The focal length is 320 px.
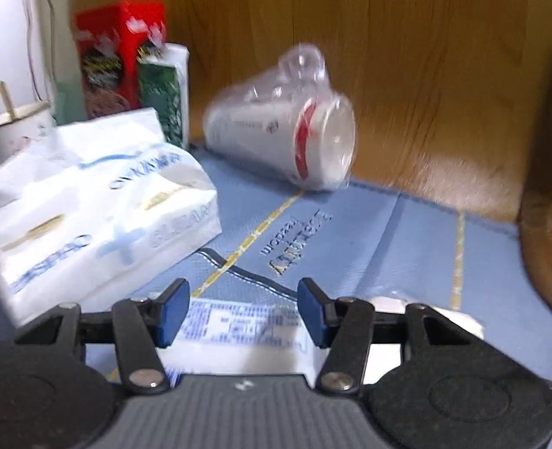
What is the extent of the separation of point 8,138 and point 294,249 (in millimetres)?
321

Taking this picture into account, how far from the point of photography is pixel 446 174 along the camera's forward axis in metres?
0.33

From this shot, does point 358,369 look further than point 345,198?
No

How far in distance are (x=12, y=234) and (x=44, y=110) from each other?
9.00 inches

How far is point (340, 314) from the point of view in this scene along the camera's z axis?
0.327 feet

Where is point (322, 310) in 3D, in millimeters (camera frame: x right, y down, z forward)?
(15, 27, 101)

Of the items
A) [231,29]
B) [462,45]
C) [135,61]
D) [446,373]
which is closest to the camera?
[446,373]

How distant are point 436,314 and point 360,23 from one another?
0.33 meters

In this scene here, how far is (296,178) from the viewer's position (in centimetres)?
30.7

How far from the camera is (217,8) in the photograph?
348 millimetres

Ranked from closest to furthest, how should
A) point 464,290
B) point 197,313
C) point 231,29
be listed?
1. point 197,313
2. point 464,290
3. point 231,29

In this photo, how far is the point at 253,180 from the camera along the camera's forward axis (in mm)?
321

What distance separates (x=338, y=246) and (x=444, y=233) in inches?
4.17

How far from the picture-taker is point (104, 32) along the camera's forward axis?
0.28 m

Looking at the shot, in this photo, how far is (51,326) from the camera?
7.0 cm

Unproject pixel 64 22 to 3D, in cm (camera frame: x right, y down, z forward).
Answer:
(-40.0, -39.1, 43.7)

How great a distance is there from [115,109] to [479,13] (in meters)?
0.43

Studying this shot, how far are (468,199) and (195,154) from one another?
32.1 cm

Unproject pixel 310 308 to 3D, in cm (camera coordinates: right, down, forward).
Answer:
(1.3, 3.0, 11.5)

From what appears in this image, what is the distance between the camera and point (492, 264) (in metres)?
0.23

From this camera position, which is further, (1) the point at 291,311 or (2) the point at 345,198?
(2) the point at 345,198

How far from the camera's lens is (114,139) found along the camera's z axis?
7.61 inches
